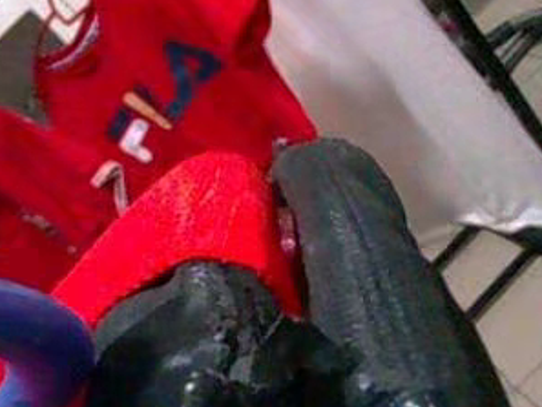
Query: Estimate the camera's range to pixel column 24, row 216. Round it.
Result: about 97 cm
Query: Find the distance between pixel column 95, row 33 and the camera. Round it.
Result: about 96 cm
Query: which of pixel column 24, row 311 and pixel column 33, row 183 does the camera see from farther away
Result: pixel column 33, row 183
